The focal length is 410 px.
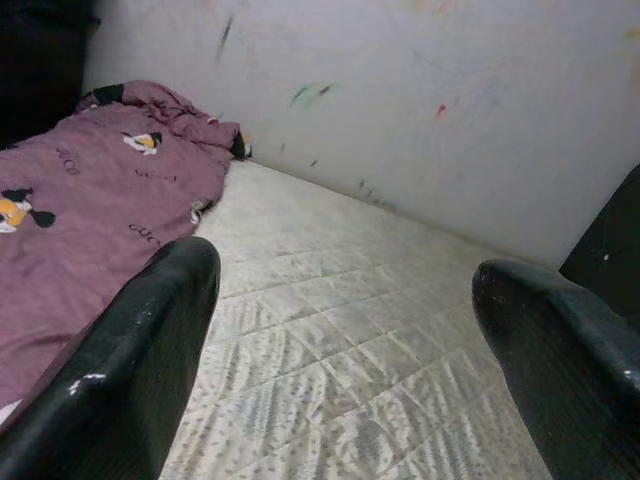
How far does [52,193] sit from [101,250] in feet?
0.668

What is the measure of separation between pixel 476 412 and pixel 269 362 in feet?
1.221

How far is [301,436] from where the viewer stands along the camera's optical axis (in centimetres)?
53.0

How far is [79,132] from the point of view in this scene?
998 mm

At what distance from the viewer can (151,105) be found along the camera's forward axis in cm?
123.8

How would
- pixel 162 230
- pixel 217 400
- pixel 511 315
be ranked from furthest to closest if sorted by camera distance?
pixel 162 230, pixel 217 400, pixel 511 315

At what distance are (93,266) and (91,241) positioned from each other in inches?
2.92

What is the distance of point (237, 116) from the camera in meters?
1.348

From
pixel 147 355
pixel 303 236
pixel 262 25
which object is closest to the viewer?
pixel 147 355

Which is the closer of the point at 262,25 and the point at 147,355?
the point at 147,355

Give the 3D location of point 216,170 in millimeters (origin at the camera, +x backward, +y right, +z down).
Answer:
(-1111, -293, -190)

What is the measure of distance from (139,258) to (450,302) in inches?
28.63

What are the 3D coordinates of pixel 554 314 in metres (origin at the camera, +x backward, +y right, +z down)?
(-0.070, 0.040, 0.013)

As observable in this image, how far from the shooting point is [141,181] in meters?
0.916

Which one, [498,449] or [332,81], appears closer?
[498,449]

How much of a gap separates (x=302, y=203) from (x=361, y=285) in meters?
0.397

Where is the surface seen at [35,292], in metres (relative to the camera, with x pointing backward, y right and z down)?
(-0.542, -0.387, 0.071)

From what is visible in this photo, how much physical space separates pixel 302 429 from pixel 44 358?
1.061 feet

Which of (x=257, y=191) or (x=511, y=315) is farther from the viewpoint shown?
(x=257, y=191)

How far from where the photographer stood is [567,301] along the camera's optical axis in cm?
7.0

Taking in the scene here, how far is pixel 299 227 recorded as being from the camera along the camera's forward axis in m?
1.075

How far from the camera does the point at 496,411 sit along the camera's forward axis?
721mm

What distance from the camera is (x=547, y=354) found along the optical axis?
7.2cm
